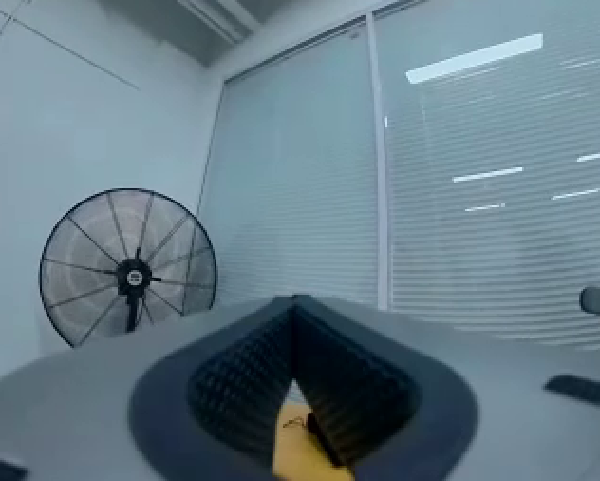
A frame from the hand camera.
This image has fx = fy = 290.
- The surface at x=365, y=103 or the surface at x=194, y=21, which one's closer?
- the surface at x=365, y=103
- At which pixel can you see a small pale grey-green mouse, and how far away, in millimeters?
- not in view
